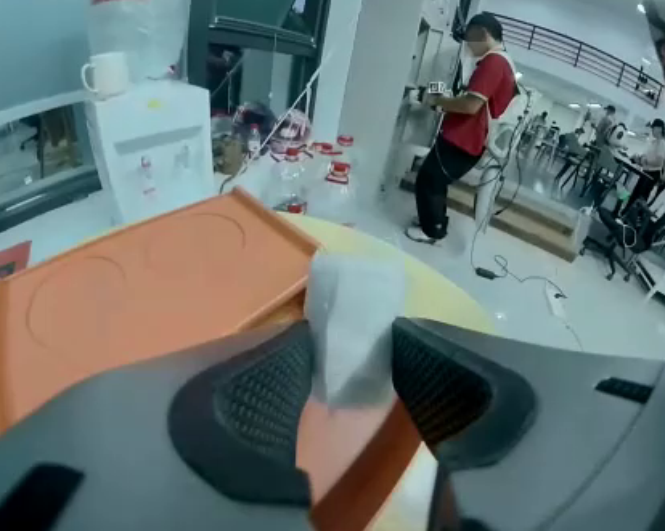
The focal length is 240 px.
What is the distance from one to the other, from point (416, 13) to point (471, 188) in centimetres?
173.2

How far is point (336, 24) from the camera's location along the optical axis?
1.093 m

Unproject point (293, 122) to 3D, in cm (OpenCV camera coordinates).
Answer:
(-25.2, -86.2, 130.2)

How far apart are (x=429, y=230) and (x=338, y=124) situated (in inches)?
39.26

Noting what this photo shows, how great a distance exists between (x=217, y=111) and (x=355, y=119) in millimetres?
1030

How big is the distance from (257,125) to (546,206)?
9.454 feet

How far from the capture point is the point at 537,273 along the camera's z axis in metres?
1.472

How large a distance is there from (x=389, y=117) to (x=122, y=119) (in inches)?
56.41

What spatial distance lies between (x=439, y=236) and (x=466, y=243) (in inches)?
9.73

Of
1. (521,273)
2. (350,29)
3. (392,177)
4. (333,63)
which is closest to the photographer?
(350,29)

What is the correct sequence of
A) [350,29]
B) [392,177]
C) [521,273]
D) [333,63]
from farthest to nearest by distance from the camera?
[392,177] → [521,273] → [333,63] → [350,29]

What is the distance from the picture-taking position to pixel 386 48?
1.080 meters

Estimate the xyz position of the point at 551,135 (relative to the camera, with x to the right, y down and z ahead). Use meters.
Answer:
(5.297, -2.814, 3.972)

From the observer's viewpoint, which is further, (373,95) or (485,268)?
(485,268)

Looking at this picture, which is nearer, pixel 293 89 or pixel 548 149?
pixel 293 89

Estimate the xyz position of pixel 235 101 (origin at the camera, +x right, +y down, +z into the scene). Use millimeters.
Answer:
(-748, -1179, 1467)

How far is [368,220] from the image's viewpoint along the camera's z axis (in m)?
1.682

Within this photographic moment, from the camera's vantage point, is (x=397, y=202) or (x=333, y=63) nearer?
(x=333, y=63)

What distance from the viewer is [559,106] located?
14.459ft

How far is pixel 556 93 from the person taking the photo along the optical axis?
14.547ft

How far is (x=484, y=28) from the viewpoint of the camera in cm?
79.2

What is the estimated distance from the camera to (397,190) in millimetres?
2080

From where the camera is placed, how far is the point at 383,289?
11.1 cm
